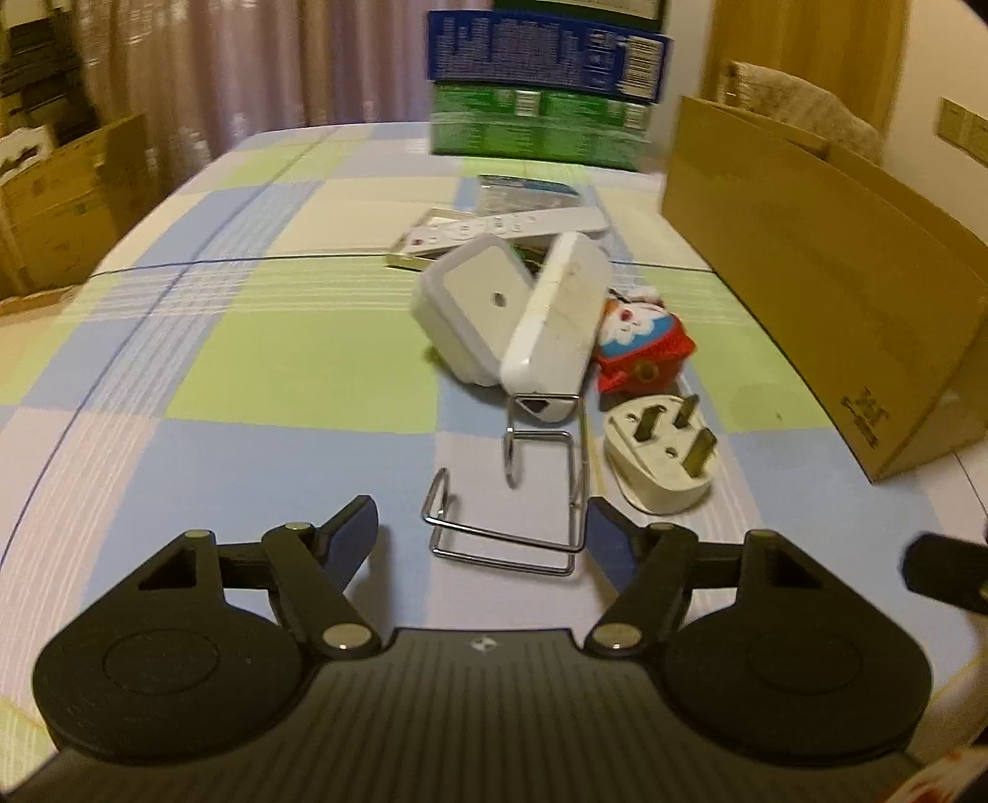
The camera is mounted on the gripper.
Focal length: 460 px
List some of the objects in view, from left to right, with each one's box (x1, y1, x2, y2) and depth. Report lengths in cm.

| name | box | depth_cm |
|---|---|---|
| white remote control | [401, 206, 609, 256] | 31.1 |
| white plastic device | [411, 235, 535, 386] | 20.7 |
| metal wire stand | [421, 393, 588, 576] | 17.8 |
| blue box | [427, 11, 672, 103] | 40.6 |
| green box | [430, 112, 648, 170] | 48.3 |
| green box | [432, 83, 651, 131] | 45.6 |
| white plastic device | [500, 232, 613, 422] | 20.5 |
| red toy figurine | [595, 290, 695, 395] | 20.0 |
| white plastic device | [604, 395, 719, 515] | 17.8 |

